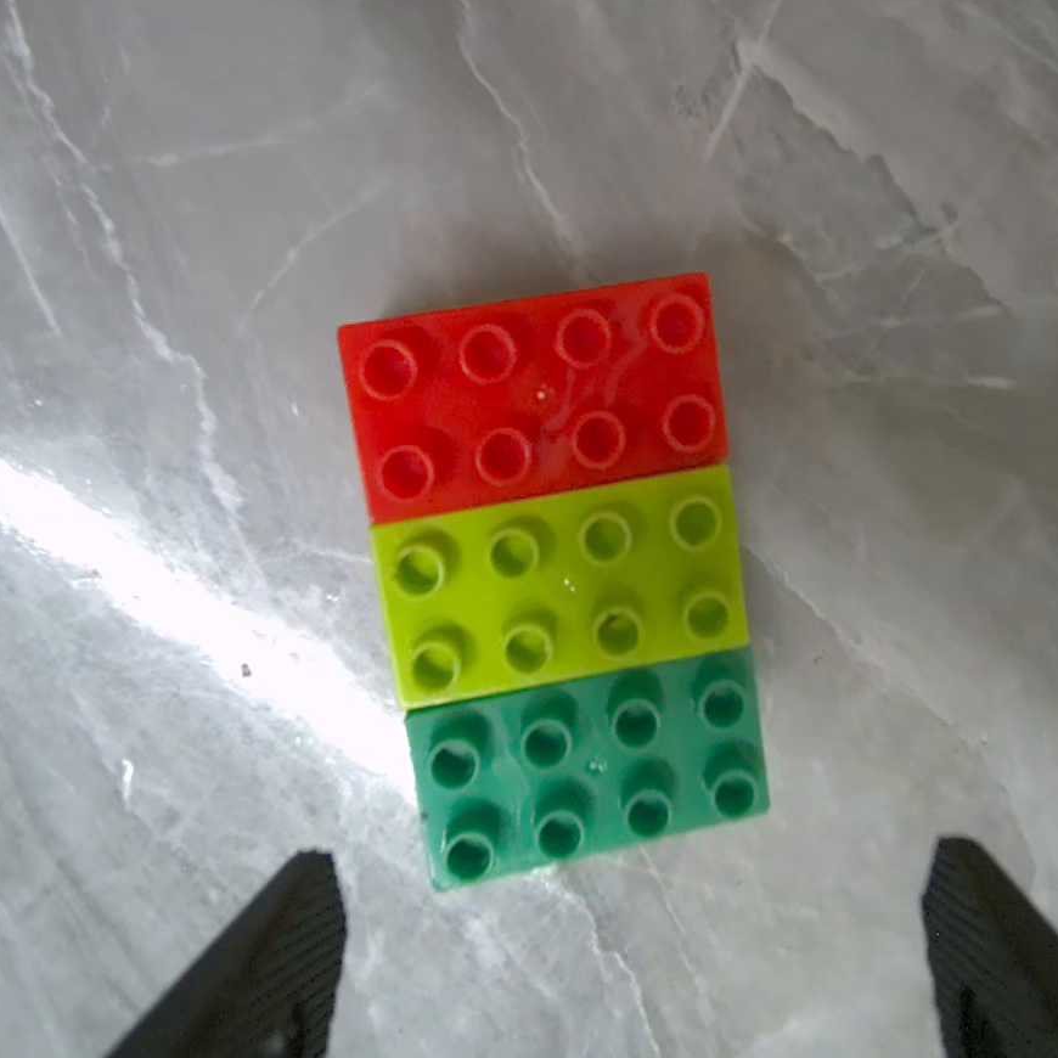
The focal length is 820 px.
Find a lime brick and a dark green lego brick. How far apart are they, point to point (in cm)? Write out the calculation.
Lime brick: pixel (549, 590), depth ~ 14.5 cm
Dark green lego brick: pixel (606, 761), depth ~ 15.0 cm
Gap across the image ~ 3.2 cm
Depth gap = 15.0 - 14.5 = 0.5 cm
Total distance = sqrt(gap across the image**2 + depth gap**2) = sqrt(3.2**2 + 0.5**2) = 3.2 cm
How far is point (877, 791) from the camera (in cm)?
19.9
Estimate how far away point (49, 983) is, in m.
0.183
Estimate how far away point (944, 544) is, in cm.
19.3
